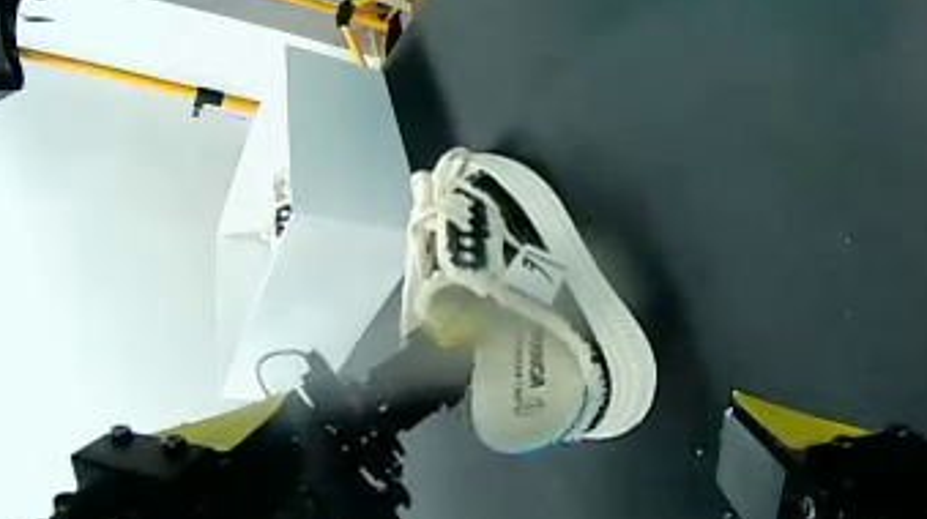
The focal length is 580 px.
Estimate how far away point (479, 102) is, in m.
0.523
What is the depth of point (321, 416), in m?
0.279
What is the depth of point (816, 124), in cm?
26.3
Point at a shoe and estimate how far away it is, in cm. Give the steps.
Position in the image: (523, 307)
Opposite edges: (449, 348), (592, 257)
Size in pixels = √((592 − 449)² + (348 − 257)²) = 169 px
Physical size ≈ 10.1 cm
Distance from the camera = focal length × physical size ÷ size in pixels = 580 × 10.1 ÷ 169 = 34.7 cm
